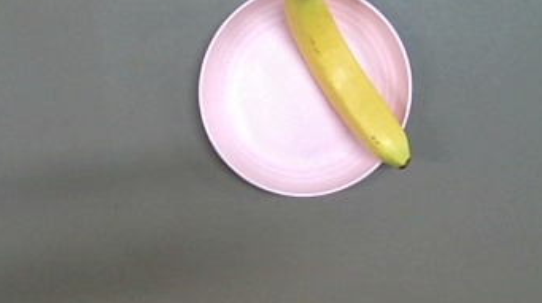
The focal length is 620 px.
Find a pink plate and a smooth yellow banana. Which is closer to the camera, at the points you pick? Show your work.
Pink plate: pixel (275, 130), depth ≈ 59.7 cm
Smooth yellow banana: pixel (332, 62), depth ≈ 54.0 cm
Compare the depths: 54.0 < 59.7
Answer: smooth yellow banana
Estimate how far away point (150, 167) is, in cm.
61.3
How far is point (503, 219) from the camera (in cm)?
61.1
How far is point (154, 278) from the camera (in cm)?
63.3
